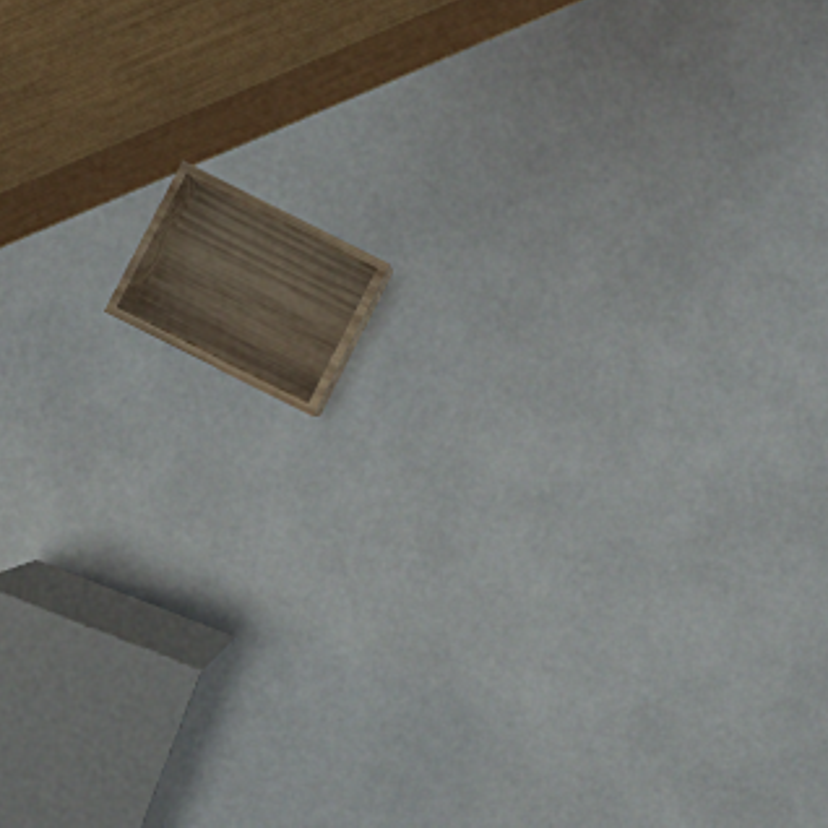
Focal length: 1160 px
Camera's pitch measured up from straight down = 2 degrees
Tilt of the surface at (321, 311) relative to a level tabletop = 0 degrees
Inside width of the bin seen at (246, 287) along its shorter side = 8.6 cm
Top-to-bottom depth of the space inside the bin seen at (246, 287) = 3.2 cm
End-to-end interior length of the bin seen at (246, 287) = 12.2 cm
